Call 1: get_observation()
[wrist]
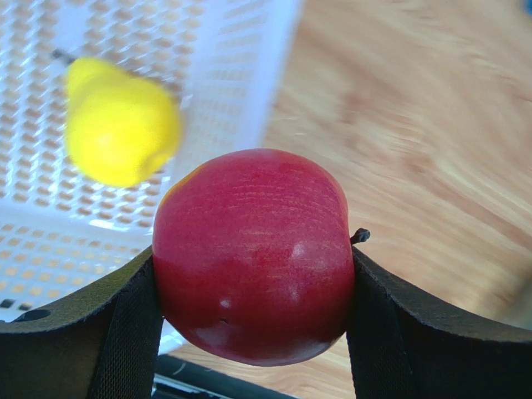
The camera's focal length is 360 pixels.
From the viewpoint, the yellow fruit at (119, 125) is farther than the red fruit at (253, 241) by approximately 10 cm.
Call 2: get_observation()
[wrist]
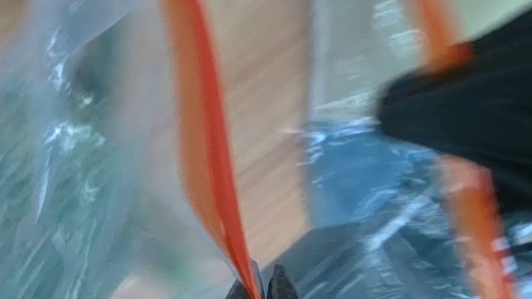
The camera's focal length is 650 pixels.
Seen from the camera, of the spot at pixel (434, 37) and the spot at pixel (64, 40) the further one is the spot at pixel (64, 40).
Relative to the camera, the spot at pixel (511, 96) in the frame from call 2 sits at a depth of 18 cm.
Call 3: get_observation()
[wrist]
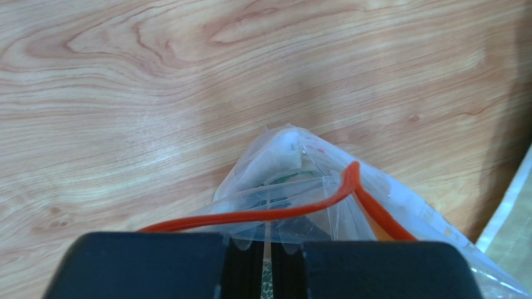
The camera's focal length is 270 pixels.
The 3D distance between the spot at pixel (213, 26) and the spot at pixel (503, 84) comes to 24 cm.
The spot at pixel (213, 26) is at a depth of 17 cm.
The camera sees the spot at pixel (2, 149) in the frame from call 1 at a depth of 27 cm.
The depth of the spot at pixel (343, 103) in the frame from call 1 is 31 cm.
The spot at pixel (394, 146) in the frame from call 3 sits 22 cm from the camera.
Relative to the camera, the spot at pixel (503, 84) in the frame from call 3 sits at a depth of 23 cm.
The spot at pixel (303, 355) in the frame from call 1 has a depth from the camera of 12 cm.
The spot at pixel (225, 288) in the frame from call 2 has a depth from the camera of 45 cm.
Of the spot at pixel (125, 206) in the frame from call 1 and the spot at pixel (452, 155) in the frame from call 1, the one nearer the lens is the spot at pixel (125, 206) in the frame from call 1.
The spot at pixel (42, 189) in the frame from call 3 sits 18 cm from the camera.
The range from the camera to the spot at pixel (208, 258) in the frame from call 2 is 44 cm.
